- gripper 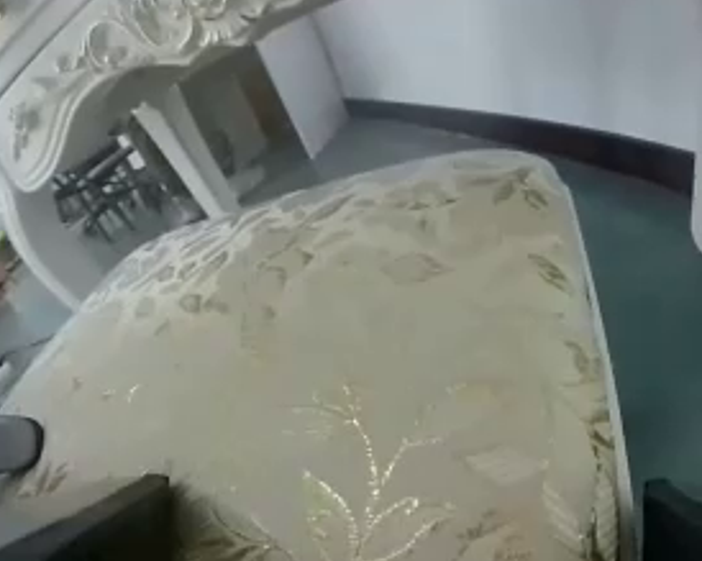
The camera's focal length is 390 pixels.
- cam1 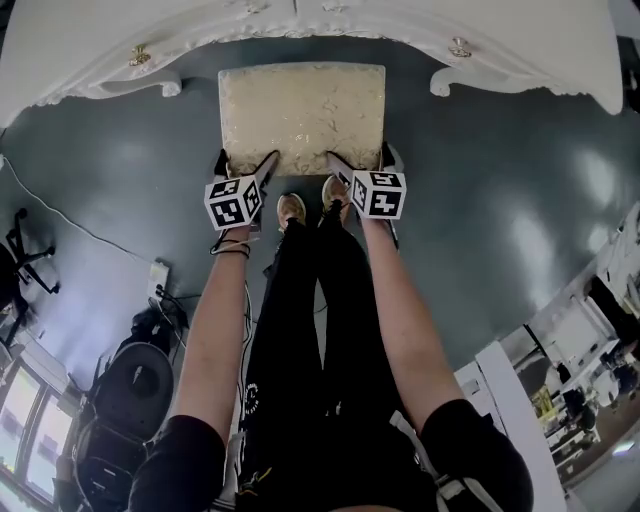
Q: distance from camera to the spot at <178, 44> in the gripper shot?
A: 24.9 centimeters
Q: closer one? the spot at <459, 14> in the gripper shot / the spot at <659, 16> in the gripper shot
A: the spot at <659, 16> in the gripper shot
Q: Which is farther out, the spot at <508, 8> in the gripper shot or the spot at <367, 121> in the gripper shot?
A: the spot at <367, 121> in the gripper shot
